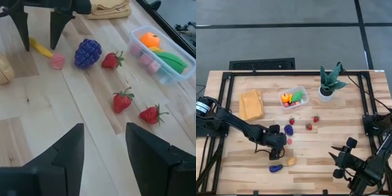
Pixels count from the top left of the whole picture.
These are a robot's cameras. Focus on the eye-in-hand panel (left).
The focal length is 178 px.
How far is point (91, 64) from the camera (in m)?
0.36
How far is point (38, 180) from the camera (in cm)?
3.6
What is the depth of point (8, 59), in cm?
31.8
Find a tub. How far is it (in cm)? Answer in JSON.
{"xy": [164, 55], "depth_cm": 43.3}
